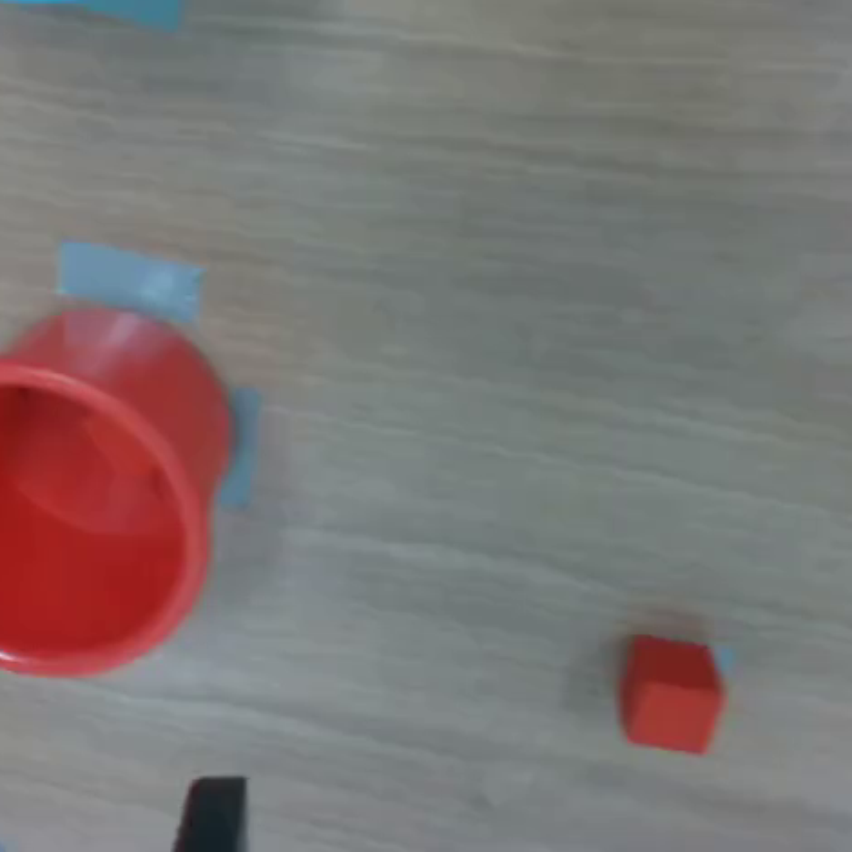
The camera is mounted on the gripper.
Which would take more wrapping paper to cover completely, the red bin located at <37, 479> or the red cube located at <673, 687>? the red bin
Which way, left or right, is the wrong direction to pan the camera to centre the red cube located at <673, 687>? left
